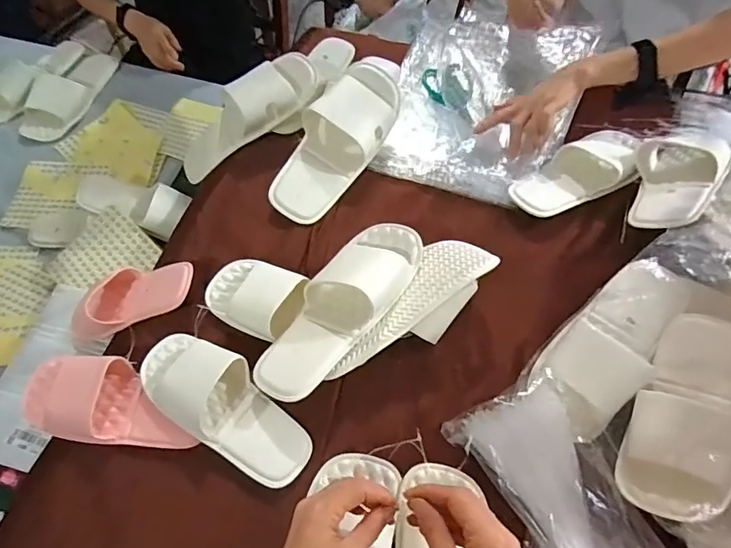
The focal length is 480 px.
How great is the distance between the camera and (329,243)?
2.285ft

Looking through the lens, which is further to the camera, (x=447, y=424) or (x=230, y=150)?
(x=230, y=150)

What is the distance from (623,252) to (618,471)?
30.5 cm

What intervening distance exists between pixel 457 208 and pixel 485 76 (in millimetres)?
273

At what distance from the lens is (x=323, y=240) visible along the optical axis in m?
0.70

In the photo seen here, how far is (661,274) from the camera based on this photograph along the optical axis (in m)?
0.59

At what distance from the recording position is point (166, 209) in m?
0.79

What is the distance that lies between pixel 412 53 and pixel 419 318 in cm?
55.1

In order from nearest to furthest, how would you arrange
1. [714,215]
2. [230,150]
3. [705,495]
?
[705,495]
[714,215]
[230,150]

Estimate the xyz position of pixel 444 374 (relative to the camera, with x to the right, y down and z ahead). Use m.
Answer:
(0.096, 0.127, 0.608)

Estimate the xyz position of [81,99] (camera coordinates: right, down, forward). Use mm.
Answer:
(-594, -364, 972)

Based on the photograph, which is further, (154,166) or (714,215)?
(154,166)

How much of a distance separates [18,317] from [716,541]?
38.06 inches

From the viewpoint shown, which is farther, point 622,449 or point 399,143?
point 399,143

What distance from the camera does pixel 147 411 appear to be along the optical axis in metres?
0.54

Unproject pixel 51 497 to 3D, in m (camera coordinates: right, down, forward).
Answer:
(-0.364, 0.259, 0.511)

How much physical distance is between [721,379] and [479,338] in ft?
0.83

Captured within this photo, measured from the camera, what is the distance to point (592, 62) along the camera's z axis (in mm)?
718

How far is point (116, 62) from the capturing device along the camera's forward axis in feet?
3.49

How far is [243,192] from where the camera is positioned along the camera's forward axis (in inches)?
29.57

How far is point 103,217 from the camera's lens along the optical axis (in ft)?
2.50

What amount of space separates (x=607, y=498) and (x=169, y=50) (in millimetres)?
1096

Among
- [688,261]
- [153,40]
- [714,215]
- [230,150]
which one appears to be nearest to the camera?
[688,261]
